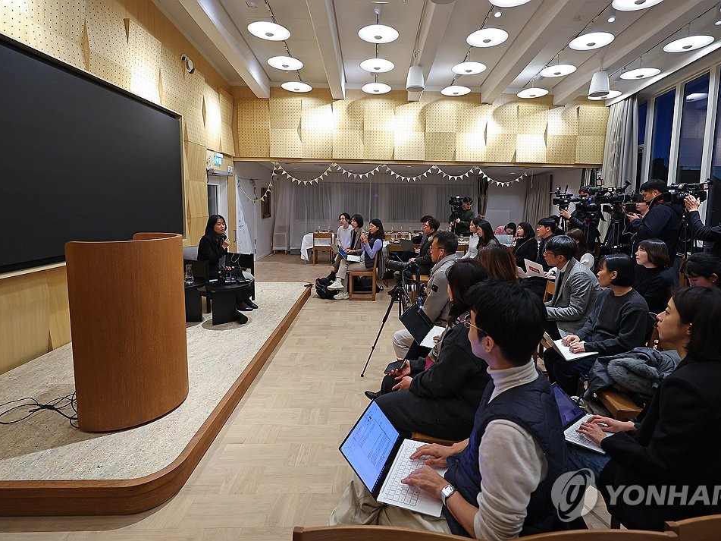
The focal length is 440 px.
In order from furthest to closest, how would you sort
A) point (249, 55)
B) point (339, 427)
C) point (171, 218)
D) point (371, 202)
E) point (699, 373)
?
point (371, 202) → point (249, 55) → point (171, 218) → point (339, 427) → point (699, 373)

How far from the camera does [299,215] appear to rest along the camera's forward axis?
41.6 ft

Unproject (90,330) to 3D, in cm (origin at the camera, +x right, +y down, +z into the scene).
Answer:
(-142, 32, 241)

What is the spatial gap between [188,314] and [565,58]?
21.3 ft

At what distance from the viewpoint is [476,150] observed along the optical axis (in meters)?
8.70

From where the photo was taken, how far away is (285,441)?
272cm

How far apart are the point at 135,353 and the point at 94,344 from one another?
200 mm

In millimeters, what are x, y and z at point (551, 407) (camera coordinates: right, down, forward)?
(488, 350, 1111)

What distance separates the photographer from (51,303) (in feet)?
12.3

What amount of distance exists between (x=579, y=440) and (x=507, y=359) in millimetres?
768

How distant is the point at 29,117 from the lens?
10.7 ft

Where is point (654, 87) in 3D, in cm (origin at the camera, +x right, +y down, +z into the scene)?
(478, -296, 699)

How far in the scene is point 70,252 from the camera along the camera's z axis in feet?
7.84

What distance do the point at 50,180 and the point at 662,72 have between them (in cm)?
777

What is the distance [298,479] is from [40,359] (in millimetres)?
2571

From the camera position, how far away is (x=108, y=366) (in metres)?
2.44

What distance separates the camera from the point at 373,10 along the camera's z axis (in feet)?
17.6

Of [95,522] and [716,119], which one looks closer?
[95,522]

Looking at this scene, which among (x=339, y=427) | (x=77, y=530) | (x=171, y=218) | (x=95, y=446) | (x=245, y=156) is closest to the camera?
(x=77, y=530)

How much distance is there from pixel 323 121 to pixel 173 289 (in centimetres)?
665

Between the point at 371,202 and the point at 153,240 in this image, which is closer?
the point at 153,240

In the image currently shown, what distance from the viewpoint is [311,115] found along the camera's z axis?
8634mm

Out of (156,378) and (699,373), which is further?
(156,378)
